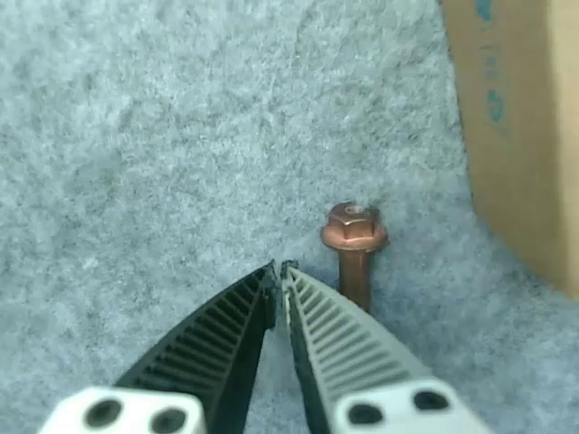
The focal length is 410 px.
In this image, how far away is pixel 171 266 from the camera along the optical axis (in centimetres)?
14.1

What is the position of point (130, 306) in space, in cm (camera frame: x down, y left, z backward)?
(3.3, 5.7, -14.6)

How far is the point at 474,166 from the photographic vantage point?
0.396ft

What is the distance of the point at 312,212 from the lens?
0.439ft

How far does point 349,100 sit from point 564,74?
0.061 m

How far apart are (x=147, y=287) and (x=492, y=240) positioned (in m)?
0.119

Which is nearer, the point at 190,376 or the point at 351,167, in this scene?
the point at 190,376

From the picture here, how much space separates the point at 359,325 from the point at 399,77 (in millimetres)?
73

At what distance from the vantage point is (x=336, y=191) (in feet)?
0.431

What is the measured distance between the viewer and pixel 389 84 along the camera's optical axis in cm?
12.1

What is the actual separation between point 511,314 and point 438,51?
3.66 inches

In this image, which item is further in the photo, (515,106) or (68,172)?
(68,172)

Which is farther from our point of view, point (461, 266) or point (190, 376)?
point (461, 266)

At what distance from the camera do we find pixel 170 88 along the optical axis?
123 millimetres

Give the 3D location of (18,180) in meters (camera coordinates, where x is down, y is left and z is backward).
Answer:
(-0.011, 0.087, -0.132)

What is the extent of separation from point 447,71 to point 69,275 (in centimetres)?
14.0

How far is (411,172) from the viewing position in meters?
0.129

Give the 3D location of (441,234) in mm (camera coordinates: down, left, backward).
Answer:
(6, -50, -135)

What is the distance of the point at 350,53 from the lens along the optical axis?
119 mm

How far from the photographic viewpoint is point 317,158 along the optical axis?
0.128 meters

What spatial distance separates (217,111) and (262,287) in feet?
0.181
